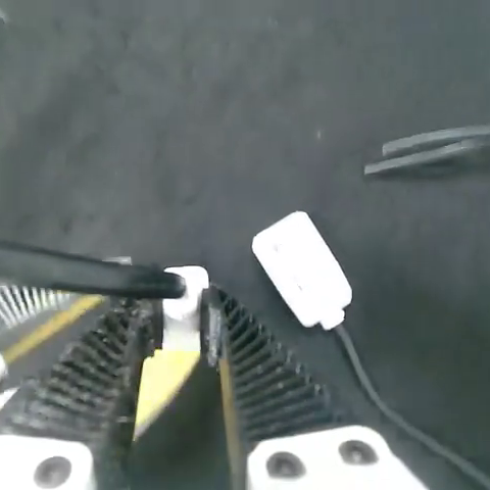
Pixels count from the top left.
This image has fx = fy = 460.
the white blocky plastic plug near <299, 262> estimated length: 58 millimeters
estimated width of the white blocky plastic plug near <299, 262>: 31 millimeters
lens-to-white blocky plastic plug near <299, 262> distance: 218 millimeters
the black cloth near <147, 130> depth estimate: 247 millimeters
